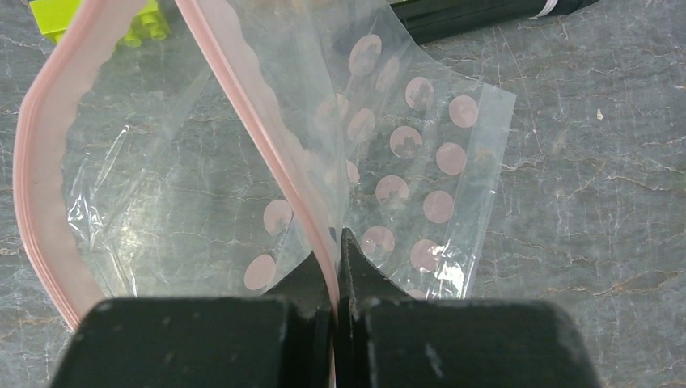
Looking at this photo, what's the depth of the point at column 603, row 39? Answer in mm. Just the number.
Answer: 314
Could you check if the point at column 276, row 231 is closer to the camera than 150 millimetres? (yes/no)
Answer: no
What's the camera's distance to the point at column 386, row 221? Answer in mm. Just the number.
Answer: 276
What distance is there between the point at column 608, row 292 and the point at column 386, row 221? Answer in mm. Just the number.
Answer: 219
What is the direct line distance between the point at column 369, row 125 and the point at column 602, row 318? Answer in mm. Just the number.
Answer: 270
